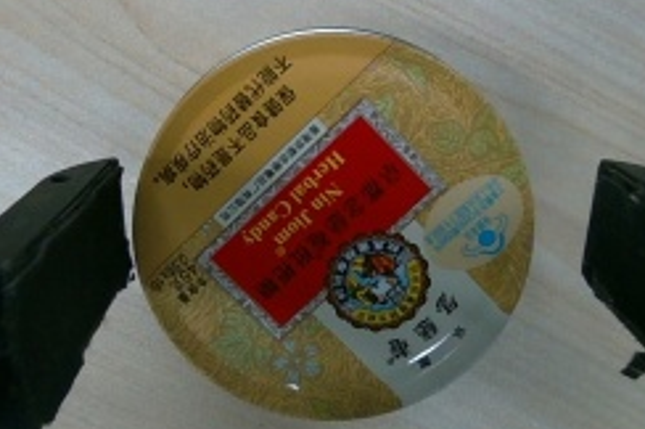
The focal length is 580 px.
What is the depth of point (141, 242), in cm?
10.0
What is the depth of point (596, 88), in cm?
12.0
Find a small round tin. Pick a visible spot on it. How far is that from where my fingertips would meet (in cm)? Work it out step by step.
Where the fingertips would meet: at (348, 183), depth ≈ 11.2 cm
Small round tin: at (334, 210), depth ≈ 9.9 cm
Ahead = object depth − fingertip depth = 9.9 − 11.2 = -1.3 cm
Right of the fingertips ≈ -0.3 cm
Down from the fingertips ≈ 0.4 cm
Distance = √(ahead² + right² + down²) = √((-1.3)² + (-0.3)² + 0.4²) = 1.4 cm
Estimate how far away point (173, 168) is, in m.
0.098
